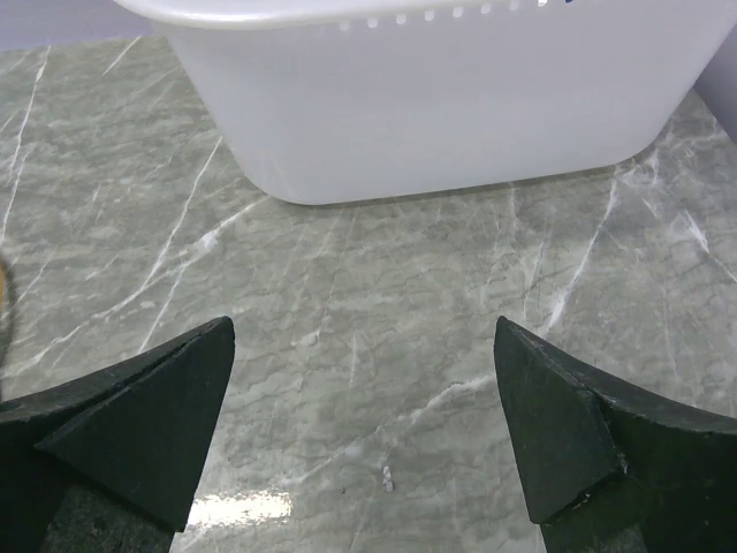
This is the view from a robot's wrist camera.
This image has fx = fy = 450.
Pixel (380,453) lies at roughly 22 cm from the camera.
Looking through the camera, pixel (286,517) is about 21 cm away.
From the camera, pixel (258,123) is more distant than pixel (133,404) by 15 cm.
Measured from the camera, the farther of pixel (304,127) and pixel (118,486) is pixel (304,127).
Pixel (304,127) lies at a distance from pixel (40,24) of about 39 cm.
The z-distance from the camera to pixel (40,24) is 44 cm.
Straight-line distance, pixel (258,123) to pixel (380,453): 18 cm.
